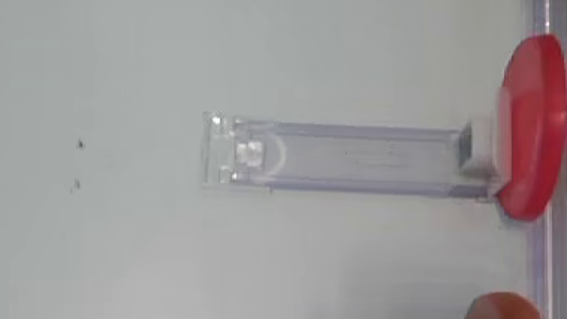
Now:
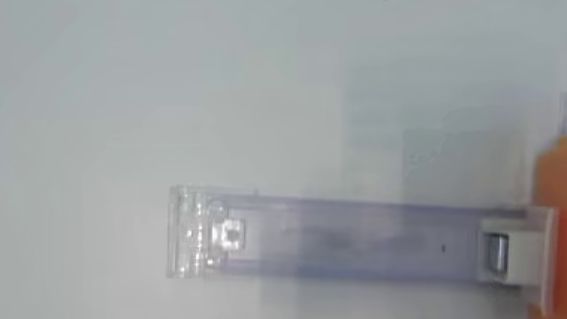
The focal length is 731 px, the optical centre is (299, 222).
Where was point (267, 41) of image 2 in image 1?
out of view
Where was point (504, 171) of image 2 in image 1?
out of view
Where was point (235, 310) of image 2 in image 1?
out of view
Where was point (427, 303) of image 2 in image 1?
out of view
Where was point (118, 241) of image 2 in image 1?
out of view
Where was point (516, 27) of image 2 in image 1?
out of view
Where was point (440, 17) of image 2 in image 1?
out of view
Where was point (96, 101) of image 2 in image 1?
out of view
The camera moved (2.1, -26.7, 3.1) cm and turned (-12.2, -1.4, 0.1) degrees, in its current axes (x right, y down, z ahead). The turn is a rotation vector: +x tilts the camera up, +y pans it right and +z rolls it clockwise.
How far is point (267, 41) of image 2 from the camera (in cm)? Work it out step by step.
Same point in image 1: out of view, so can't triangulate
Depth ≈ 31.7 cm
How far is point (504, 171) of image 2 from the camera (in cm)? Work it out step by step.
Same point in image 1: out of view, so can't triangulate
Depth ≈ 31.8 cm
